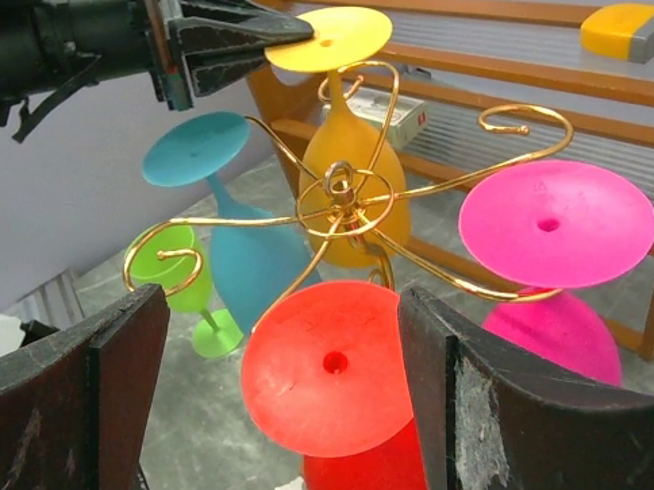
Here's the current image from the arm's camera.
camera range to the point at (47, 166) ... 75.3 cm
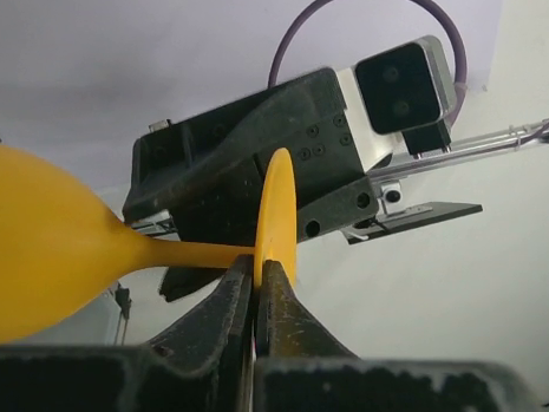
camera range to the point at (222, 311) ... 10.0 cm
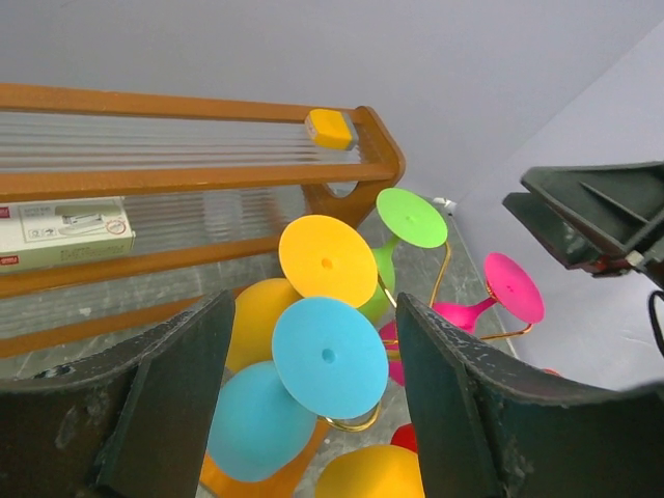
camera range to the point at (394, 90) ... 71.9 cm
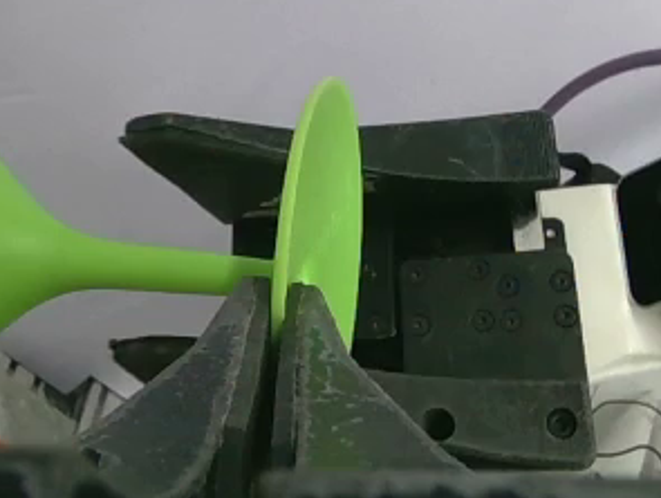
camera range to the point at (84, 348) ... 90.5 cm
